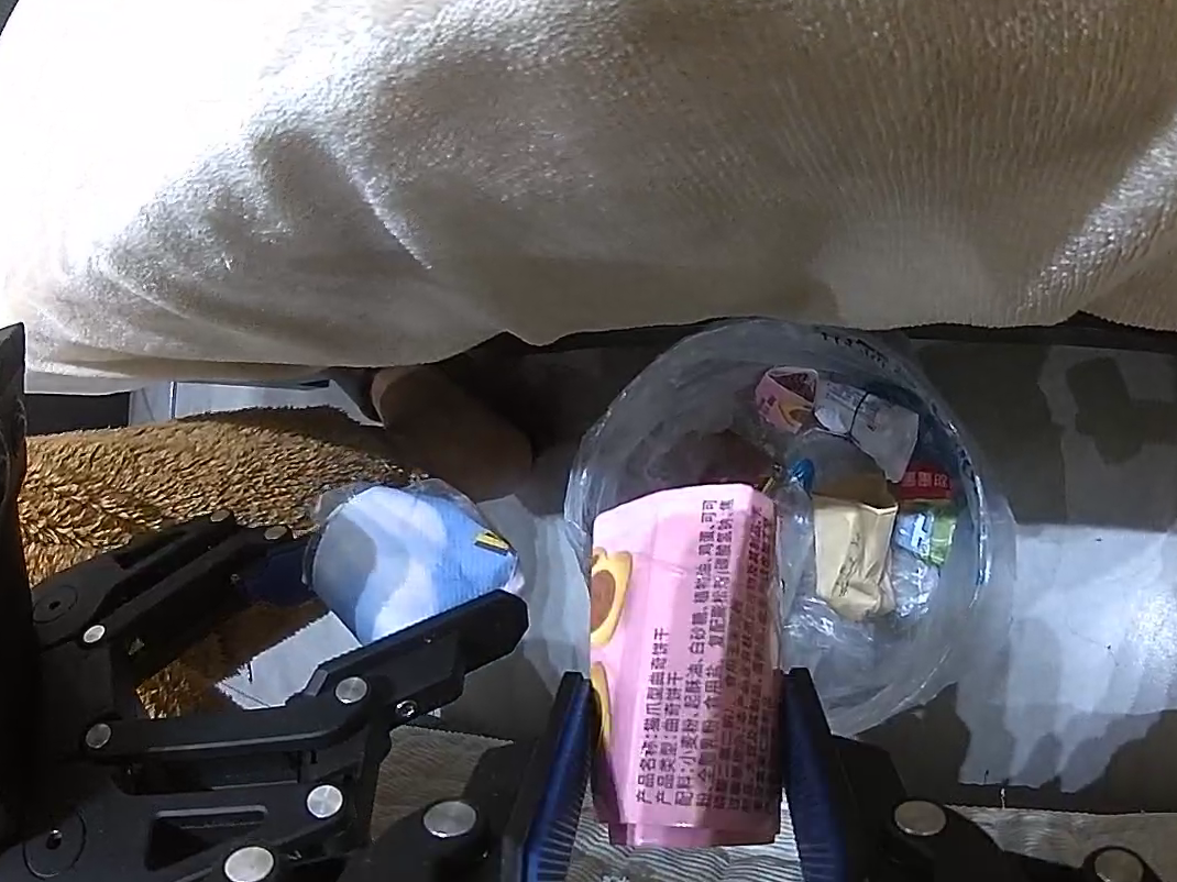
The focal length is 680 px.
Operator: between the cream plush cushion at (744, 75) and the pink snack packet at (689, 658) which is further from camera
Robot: pink snack packet
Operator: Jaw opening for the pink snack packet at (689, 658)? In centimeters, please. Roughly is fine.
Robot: 3
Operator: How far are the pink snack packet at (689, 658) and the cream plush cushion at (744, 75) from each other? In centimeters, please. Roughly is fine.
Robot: 9
